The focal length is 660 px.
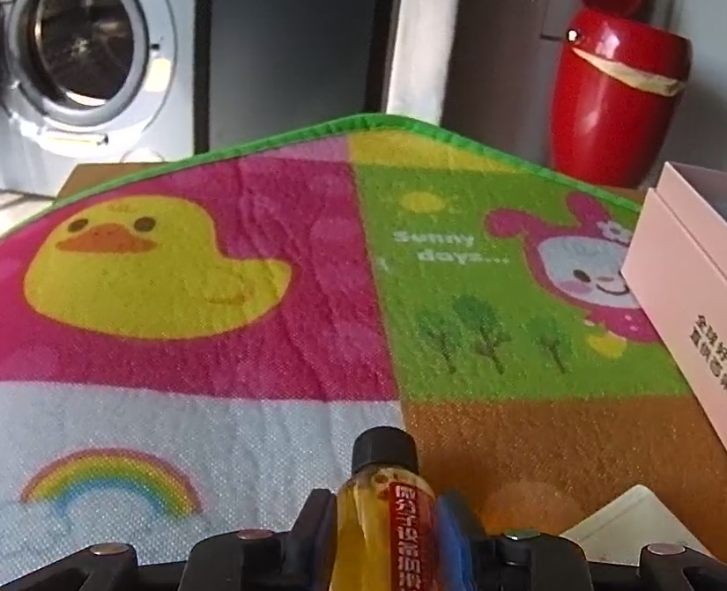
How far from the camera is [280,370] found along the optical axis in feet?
0.80

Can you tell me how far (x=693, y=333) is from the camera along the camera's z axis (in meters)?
0.26

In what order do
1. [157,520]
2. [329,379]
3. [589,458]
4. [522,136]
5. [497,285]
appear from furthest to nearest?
1. [522,136]
2. [497,285]
3. [329,379]
4. [589,458]
5. [157,520]

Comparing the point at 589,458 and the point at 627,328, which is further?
the point at 627,328

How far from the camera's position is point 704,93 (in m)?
1.44

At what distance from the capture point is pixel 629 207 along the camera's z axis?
395mm

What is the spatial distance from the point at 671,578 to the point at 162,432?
16.8cm

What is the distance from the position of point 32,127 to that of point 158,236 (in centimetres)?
127.3

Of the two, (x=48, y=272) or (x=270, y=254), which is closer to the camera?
(x=48, y=272)

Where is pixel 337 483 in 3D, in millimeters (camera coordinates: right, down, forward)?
(-8, 59, 201)

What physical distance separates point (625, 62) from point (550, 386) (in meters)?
1.01

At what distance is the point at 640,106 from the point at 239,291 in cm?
104.3

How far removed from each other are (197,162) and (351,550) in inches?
11.34

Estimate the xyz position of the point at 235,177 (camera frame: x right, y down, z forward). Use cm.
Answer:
(-7.3, -6.8, 36.7)

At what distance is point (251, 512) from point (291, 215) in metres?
0.19

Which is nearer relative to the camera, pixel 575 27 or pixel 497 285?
pixel 497 285

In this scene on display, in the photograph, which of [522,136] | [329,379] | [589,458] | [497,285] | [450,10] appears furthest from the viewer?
[522,136]

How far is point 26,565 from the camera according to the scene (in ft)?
0.51

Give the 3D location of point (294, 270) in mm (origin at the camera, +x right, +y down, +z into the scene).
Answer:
(-31, -11, 299)

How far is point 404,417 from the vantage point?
0.23 metres

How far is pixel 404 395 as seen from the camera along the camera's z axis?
23.9cm

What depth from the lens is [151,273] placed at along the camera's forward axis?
281mm

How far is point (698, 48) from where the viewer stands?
4.558 feet
